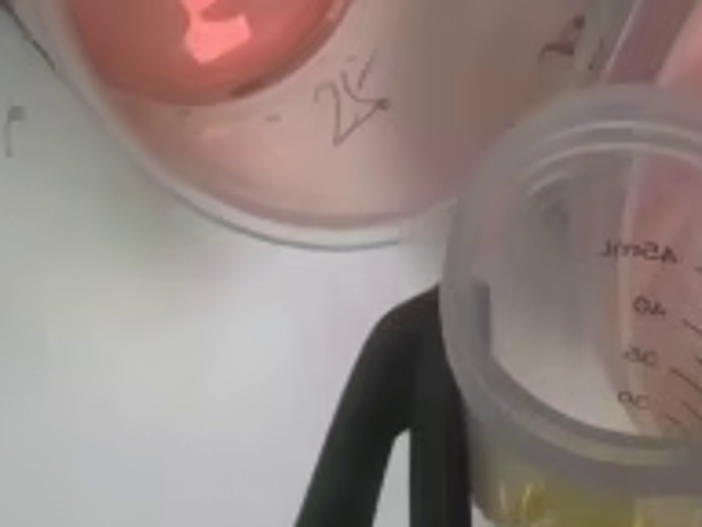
How far back from the lens is pixel [173, 400]? Measure in centimeters.
26.9 cm

camera distance: pixel [634, 499] less than pixel [451, 162]?
yes

Is it more than 15 cm from the camera to pixel [111, 155]?
yes

What depth does the camera see pixel [294, 5] at? Measure in centimeters.
25.5 cm

Estimate depth: pixel [663, 510]. Measure in centimeters.
9.5 cm

Tell me the distance from the camera to pixel [528, 448]. Measure in centimeters.
9.4 cm

In the actual world, pixel [294, 5] is how far from pixel [663, 510]? Measure in centimeters.
18.0 cm

Distance from pixel [173, 400] to pixel [634, 499]? Measure in centimeters.
18.6 cm

